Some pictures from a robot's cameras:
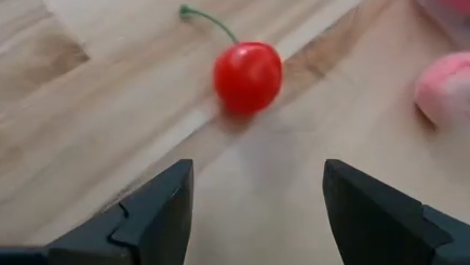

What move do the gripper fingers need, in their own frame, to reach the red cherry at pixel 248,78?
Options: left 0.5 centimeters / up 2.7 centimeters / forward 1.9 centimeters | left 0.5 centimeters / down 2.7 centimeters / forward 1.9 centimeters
left 0.5 centimeters / up 2.7 centimeters / forward 1.9 centimeters
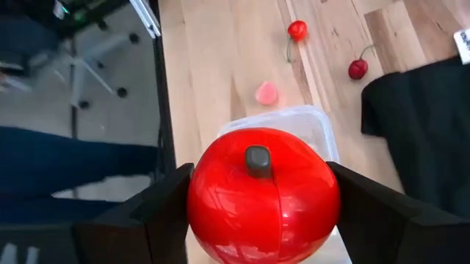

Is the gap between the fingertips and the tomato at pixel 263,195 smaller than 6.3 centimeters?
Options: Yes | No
Yes
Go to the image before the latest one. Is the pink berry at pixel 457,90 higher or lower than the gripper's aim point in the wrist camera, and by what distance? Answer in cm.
up 1.9 centimeters
